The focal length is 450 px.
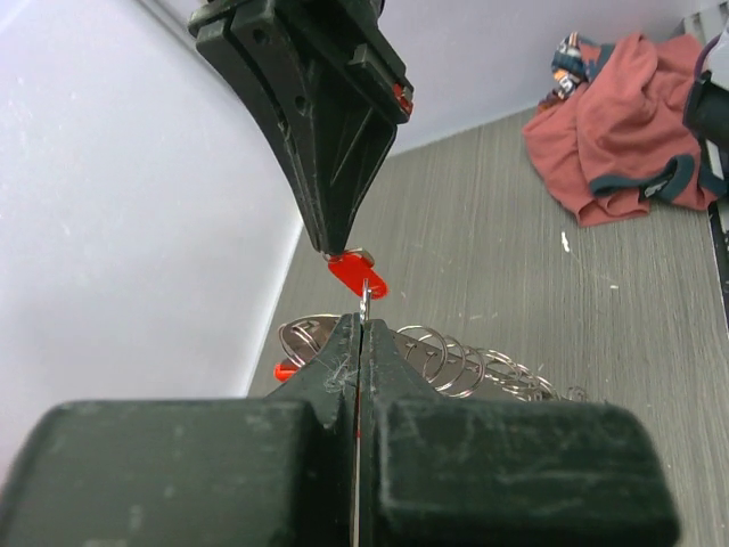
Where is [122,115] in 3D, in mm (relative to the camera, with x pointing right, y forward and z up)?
(-399, 726, 263)

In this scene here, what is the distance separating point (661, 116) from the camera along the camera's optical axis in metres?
0.54

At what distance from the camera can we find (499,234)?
2.117 feet

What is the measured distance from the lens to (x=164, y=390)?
0.72 m

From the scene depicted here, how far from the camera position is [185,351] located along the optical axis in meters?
0.76

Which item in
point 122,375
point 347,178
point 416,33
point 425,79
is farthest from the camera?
point 425,79

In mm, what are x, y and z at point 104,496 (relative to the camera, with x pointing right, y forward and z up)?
(-18, 31, -15)

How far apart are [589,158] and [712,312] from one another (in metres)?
0.23

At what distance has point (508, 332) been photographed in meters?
0.56

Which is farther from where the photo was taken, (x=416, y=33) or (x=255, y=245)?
(x=255, y=245)

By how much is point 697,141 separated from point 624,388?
11.92 inches

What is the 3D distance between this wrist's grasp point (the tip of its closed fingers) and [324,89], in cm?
12.2

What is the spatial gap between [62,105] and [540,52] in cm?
74.4

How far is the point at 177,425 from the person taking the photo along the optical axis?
0.03m

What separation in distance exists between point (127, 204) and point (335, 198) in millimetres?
610

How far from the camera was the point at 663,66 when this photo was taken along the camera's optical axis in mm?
577

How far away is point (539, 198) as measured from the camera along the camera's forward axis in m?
0.63

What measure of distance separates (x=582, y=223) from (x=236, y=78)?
49.6cm

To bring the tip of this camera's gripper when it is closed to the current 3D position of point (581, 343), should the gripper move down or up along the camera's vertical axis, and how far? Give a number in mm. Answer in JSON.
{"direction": "down", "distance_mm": 60}

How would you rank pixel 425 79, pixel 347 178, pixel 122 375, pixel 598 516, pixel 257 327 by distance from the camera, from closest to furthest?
pixel 598 516, pixel 347 178, pixel 122 375, pixel 425 79, pixel 257 327

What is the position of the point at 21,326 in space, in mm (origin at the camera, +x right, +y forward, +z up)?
(-457, 587, -68)

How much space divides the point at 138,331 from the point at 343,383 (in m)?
0.71

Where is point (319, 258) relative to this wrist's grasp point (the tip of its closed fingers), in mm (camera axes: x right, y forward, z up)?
(-88, 737, 51)

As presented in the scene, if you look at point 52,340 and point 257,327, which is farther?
point 257,327

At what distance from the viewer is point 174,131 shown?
79.6 centimetres

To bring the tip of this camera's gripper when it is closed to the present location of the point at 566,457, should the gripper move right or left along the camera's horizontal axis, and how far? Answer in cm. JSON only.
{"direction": "right", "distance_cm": 1.7}

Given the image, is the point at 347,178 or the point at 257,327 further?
the point at 257,327
